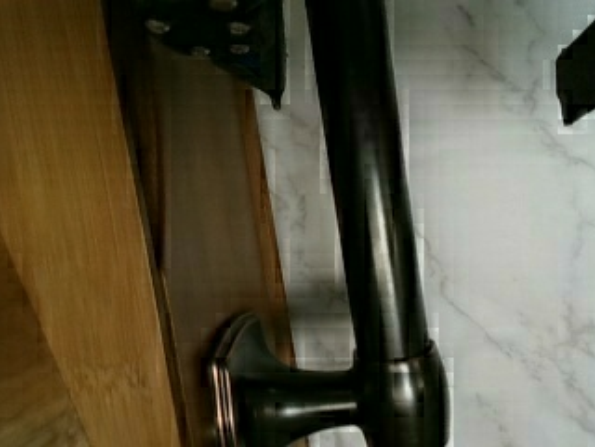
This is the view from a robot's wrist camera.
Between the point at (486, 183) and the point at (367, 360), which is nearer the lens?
the point at (367, 360)

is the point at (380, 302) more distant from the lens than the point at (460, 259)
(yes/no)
no

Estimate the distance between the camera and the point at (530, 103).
approximately 22.5 cm

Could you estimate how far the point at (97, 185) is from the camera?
approximately 12.3 cm

